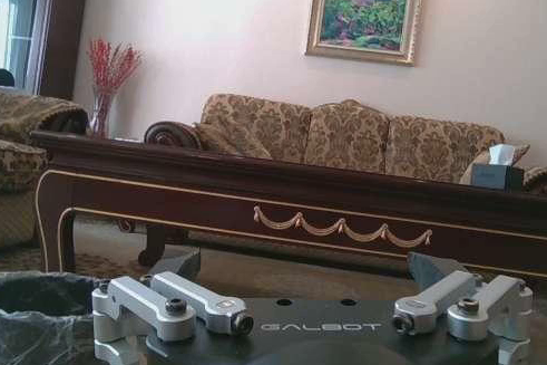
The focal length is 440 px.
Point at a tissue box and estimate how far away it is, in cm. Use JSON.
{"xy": [494, 176], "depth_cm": 137.3}
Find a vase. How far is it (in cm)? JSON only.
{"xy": [103, 96], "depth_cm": 314.1}
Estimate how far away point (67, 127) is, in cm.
189.5
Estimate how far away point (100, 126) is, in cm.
314.8
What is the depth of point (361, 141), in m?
2.844
